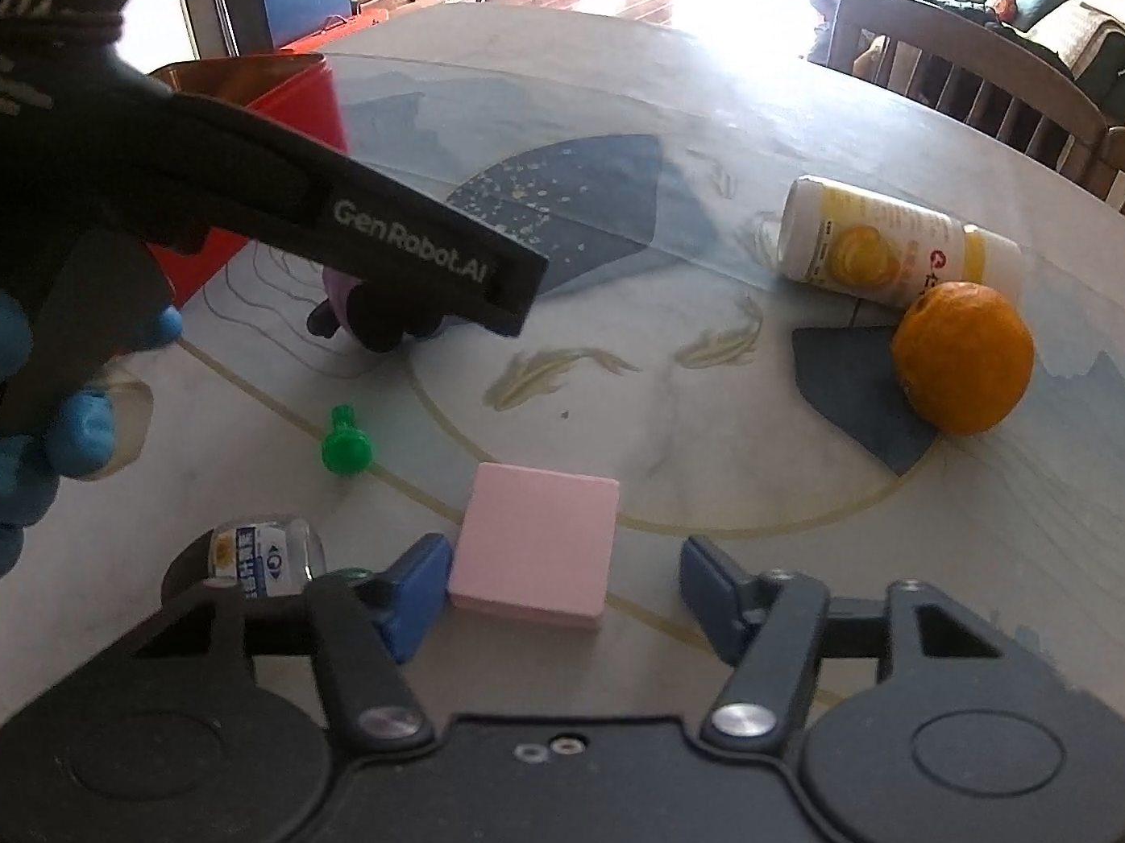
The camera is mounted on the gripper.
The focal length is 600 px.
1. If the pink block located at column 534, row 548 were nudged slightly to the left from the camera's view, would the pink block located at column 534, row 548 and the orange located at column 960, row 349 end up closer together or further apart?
further apart
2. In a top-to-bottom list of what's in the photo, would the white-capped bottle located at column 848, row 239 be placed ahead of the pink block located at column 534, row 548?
yes
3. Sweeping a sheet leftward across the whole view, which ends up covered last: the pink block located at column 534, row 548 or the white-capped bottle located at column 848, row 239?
the pink block
